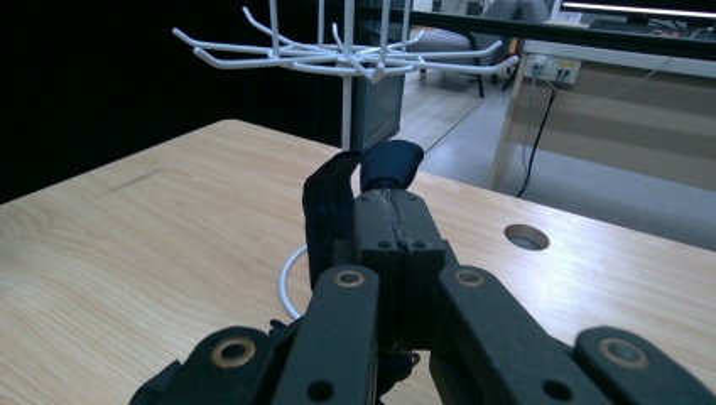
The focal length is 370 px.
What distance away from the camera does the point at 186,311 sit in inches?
12.20

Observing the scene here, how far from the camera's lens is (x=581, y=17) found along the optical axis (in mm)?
1541

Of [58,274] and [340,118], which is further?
[340,118]

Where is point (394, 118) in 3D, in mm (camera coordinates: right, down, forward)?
(213, -476, 2104)

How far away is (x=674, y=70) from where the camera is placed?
1120 millimetres

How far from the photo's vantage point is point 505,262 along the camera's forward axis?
38.1cm

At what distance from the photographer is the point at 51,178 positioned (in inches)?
40.26

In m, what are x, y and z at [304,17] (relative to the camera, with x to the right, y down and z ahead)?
(-0.187, -0.661, 1.310)

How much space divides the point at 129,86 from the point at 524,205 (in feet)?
3.916

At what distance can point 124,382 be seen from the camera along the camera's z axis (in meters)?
0.256

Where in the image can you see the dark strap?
(333, 198)

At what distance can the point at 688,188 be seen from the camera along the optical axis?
73.72 inches

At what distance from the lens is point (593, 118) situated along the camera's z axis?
1.284m

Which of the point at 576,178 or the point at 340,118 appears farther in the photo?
the point at 576,178

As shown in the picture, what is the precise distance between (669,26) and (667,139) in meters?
0.533

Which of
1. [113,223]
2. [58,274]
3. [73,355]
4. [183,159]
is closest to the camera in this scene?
[73,355]

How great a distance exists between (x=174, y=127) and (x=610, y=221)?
1.832 m

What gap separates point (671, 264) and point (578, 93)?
106.5cm
